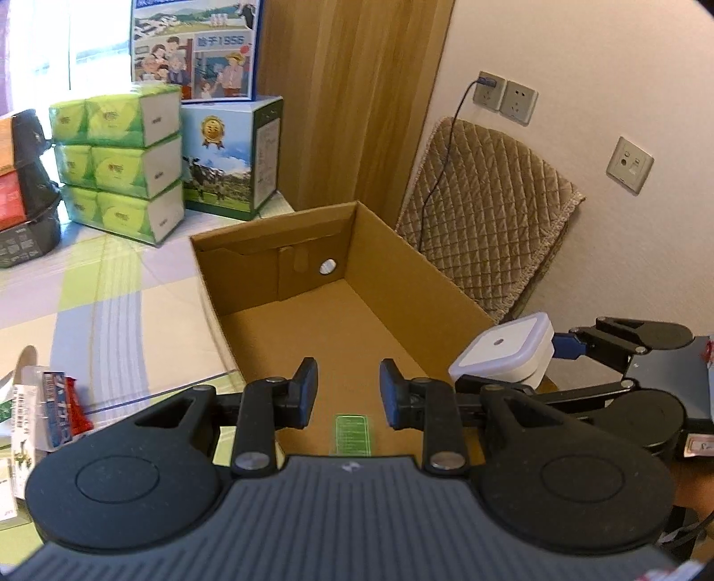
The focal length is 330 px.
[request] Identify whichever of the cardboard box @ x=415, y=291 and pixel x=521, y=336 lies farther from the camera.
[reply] The cardboard box @ x=415, y=291 sits farther back.
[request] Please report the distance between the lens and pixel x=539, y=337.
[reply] Close to 178 mm.
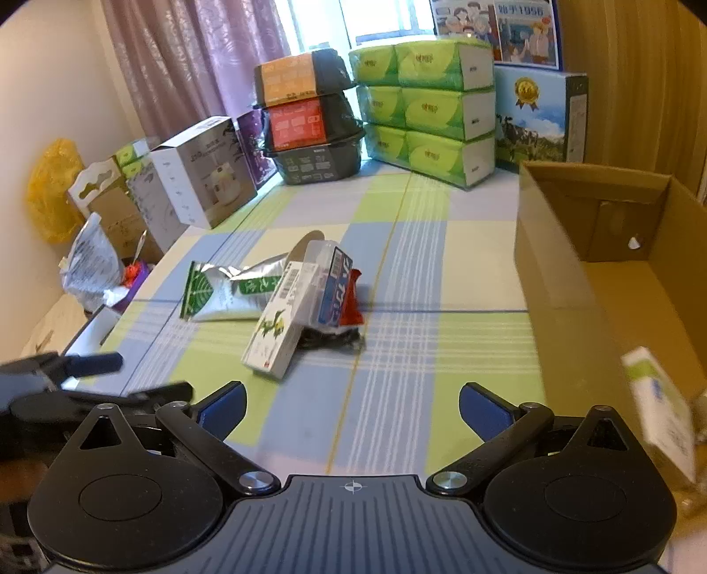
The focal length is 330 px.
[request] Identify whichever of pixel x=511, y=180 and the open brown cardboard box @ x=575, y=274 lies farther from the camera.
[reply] Pixel x=511, y=180 sits farther back.
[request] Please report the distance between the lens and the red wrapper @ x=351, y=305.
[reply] Close to 350 mm.
